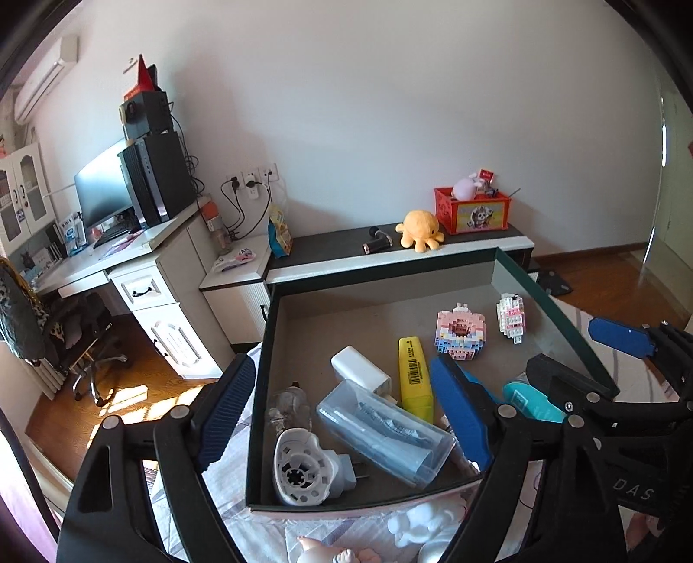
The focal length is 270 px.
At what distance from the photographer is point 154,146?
2.488ft

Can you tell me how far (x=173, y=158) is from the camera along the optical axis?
891 millimetres

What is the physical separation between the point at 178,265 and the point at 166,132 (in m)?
0.619

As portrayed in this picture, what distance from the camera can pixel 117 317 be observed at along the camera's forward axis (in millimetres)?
1640

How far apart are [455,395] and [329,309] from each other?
0.240 meters

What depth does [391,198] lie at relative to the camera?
1.230 m

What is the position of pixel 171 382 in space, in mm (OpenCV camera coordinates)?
(-889, 512, 1133)

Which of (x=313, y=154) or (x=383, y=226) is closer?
(x=313, y=154)

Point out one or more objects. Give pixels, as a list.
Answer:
- pink brick ring (461, 331)
- clear plastic tube case (385, 433)

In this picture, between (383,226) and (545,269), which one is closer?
(383,226)

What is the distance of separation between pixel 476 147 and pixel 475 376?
50.23 inches

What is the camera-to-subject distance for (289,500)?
4.55 inches

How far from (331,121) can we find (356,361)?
3.692 ft

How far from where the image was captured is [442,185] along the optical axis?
3.896 feet

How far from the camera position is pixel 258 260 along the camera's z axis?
1.077 meters

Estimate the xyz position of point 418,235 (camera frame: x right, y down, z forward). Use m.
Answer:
(0.311, -0.199, 1.026)

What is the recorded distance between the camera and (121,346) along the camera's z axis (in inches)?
55.22

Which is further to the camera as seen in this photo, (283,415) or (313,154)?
(313,154)
